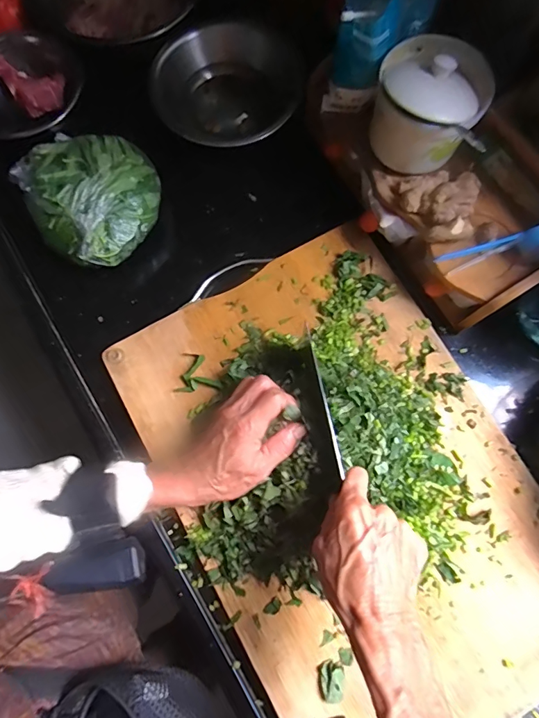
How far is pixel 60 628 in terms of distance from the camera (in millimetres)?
360

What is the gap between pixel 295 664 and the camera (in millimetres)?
400

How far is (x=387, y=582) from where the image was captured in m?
0.285

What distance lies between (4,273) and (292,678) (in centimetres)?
173.0

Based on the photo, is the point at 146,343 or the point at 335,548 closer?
the point at 335,548

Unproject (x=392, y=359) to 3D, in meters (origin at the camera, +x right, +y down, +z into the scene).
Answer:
(0.132, 0.000, 0.466)

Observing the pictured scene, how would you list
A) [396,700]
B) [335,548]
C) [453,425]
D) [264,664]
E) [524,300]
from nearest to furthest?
[396,700] < [335,548] < [264,664] < [453,425] < [524,300]

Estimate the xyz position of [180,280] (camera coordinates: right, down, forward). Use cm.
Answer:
(-10.5, -9.3, 51.5)

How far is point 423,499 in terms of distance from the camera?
1.389ft

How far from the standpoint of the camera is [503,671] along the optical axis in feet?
1.307

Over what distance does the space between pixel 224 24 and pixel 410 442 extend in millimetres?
540

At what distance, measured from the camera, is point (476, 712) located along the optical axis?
15.23 inches

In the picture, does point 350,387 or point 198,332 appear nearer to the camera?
point 350,387

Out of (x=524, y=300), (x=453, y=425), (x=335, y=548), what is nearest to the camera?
(x=335, y=548)

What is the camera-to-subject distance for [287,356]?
452 millimetres

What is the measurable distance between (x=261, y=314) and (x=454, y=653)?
0.377 m

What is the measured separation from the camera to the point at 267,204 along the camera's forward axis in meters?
0.523

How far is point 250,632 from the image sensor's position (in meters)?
0.407

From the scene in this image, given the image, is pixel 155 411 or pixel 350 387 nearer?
pixel 350 387

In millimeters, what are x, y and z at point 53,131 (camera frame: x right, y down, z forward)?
(-258, -271, 517)

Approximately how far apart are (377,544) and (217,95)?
0.546 metres

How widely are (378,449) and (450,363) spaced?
0.136m

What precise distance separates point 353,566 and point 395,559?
3.0cm
